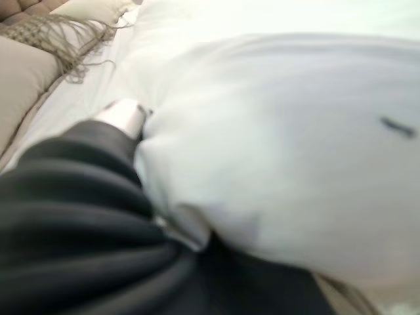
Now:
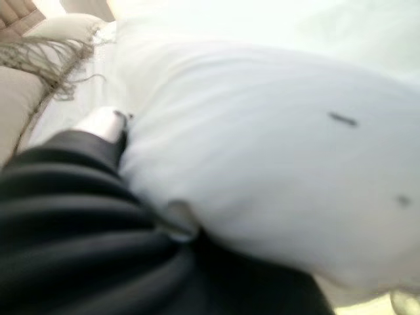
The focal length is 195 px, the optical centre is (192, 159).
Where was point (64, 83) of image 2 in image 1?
[78, 65]
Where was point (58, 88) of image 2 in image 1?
[72, 70]
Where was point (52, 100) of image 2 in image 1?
[64, 82]
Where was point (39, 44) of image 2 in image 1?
[60, 24]
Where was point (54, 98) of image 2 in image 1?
[66, 79]
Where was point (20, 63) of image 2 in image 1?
[40, 41]
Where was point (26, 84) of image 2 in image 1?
[41, 64]
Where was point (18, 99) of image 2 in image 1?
[30, 78]
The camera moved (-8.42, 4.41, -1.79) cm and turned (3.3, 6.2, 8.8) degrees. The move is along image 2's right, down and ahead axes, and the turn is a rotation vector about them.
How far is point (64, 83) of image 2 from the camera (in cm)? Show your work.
Match in image 1: (78, 65)
Lens distortion: small
Corrected for the turn = (78, 65) rotated by (-3.3, -6.2, -8.8) degrees = (38, 93)
Parallax in x = 38 - 64 = -26 px
Pixels from centre = 38 - 192 = -154 px
Depth = (focal length * move right - pixels from centre * move ahead) / parallax = (195 * (-8.42) - (-154) * (-1.79)) / (-26) = (-1641.9 - 275.66) / (-26) = -1917.56 / (-26) = 73.8 cm
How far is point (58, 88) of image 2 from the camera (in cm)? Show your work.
Match in image 1: (72, 70)
Lens distortion: small
Corrected for the turn = (72, 70) rotated by (-3.3, -6.2, -8.8) degrees = (31, 99)
Parallax in x = 31 - 58 = -27 px
Pixels from centre = 31 - 192 = -161 px
Depth = (focal length * move right - pixels from centre * move ahead) / parallax = (195 * (-8.42) - (-161) * (-1.79)) / (-27) = (-1641.9 - 288.19) / (-27) = -1930.09 / (-27) = 71.5 cm
